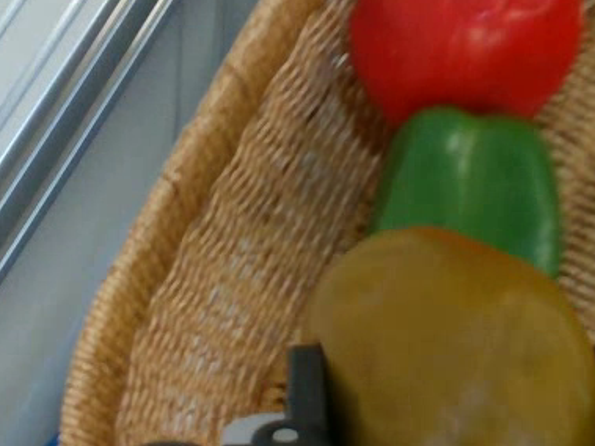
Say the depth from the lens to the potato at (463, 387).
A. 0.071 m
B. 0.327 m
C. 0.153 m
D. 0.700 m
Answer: C. 0.153 m
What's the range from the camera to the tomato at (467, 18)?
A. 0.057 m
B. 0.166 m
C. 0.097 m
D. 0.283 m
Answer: D. 0.283 m
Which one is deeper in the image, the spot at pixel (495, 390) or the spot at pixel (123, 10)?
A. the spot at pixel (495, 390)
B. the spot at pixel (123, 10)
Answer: B. the spot at pixel (123, 10)
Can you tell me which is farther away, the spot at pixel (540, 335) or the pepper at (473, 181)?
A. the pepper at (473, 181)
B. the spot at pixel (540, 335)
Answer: A. the pepper at (473, 181)
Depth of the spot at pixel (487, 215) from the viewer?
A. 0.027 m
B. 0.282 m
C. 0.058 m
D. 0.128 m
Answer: B. 0.282 m
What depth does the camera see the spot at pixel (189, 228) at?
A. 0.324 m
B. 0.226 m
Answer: A. 0.324 m
